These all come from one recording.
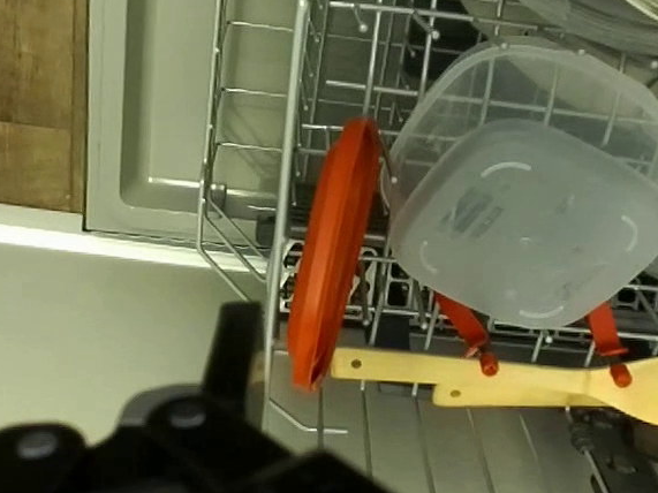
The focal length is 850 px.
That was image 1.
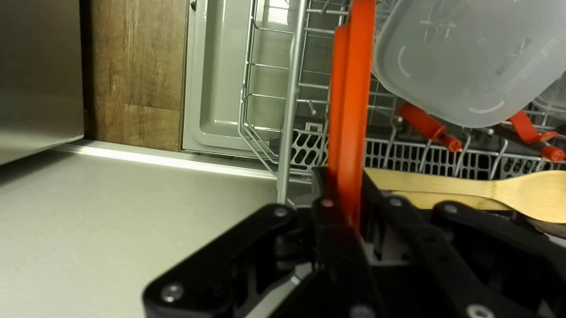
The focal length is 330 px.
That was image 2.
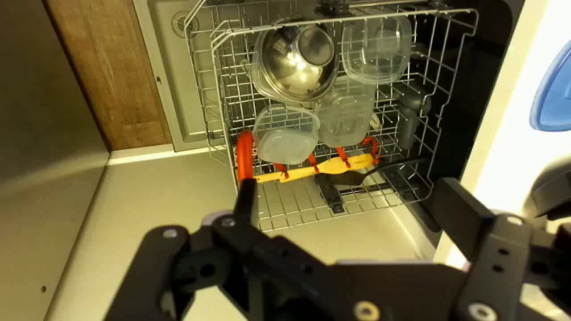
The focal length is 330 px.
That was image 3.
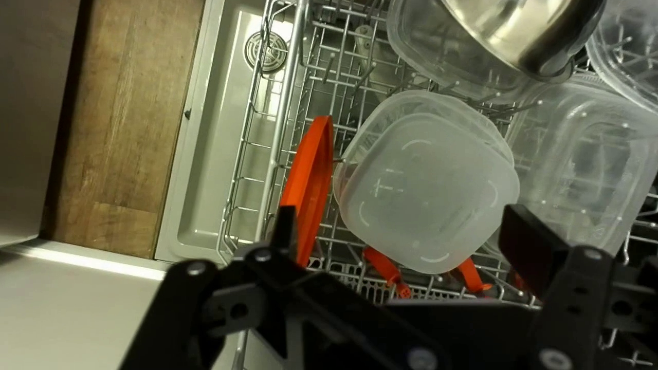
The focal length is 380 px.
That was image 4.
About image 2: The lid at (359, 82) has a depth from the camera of 13.5 cm.
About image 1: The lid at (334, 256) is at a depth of 46.1 cm.
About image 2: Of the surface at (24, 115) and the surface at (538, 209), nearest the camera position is the surface at (538, 209).
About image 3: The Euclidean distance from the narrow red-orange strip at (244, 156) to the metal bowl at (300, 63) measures 27.4 cm.
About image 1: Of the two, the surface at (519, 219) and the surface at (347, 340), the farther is the surface at (347, 340).
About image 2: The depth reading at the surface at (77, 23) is 75.1 cm.
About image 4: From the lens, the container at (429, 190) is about 34.2 cm away.
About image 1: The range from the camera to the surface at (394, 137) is 53.8 cm.
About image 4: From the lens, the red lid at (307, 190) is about 30.5 cm away.
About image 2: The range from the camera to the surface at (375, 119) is 36.4 cm.
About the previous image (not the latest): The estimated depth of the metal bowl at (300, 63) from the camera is 69.4 cm.
